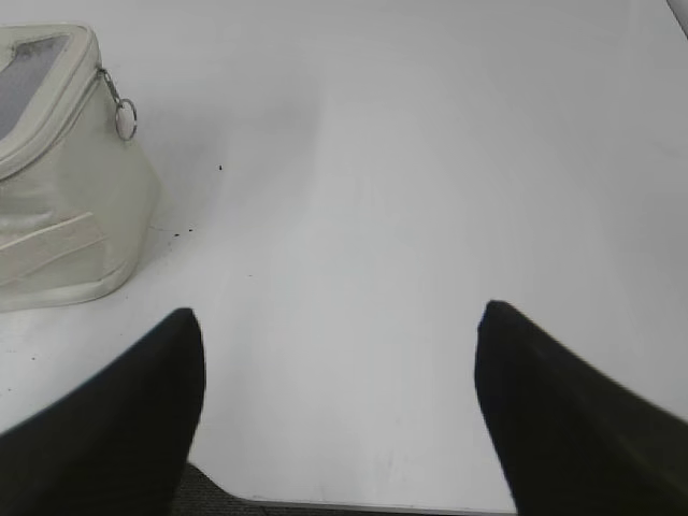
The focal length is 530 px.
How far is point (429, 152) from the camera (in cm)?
45.2
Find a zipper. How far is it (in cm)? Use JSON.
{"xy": [65, 123], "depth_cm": 31.3}
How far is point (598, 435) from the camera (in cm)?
7.1
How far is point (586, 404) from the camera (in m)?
0.079
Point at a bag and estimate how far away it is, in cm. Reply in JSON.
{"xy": [54, 183], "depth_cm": 30.7}
